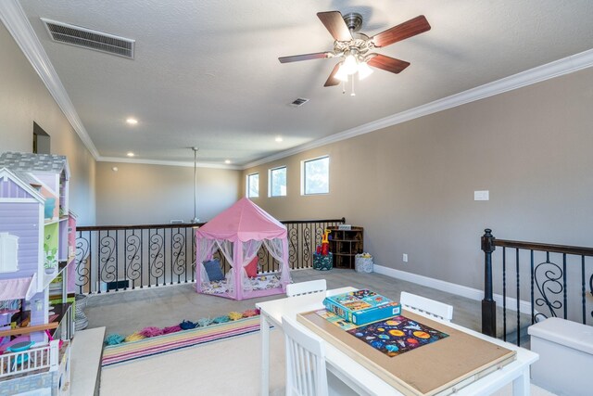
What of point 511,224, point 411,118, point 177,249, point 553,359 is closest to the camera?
point 553,359

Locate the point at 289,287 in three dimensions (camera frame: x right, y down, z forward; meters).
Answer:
(-0.05, 0.63, 2.03)

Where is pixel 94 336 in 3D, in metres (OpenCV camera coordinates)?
(-1.86, 1.27, 2.66)

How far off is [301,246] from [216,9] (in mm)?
5404

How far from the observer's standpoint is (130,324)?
3064 mm

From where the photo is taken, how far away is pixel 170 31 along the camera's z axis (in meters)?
2.43

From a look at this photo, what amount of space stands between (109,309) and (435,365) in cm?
376

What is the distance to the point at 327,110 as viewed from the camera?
14.9 ft

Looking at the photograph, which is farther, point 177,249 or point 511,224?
point 177,249

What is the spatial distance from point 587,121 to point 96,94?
562cm

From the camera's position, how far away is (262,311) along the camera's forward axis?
172 centimetres

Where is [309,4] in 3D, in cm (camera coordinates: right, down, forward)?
(10, -142, 211)

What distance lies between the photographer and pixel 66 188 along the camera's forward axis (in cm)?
218

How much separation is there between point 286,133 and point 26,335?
4.95 m

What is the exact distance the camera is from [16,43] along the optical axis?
7.65 feet

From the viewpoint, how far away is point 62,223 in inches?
86.0

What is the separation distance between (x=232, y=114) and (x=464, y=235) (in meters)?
3.87

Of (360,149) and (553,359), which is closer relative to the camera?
(553,359)

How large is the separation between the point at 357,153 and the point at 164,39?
12.9ft

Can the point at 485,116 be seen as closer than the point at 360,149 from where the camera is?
Yes

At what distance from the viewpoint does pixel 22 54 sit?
248cm

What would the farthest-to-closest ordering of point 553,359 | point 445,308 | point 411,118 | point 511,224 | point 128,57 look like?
1. point 411,118
2. point 511,224
3. point 128,57
4. point 553,359
5. point 445,308

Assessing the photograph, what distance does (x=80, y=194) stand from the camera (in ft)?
18.0
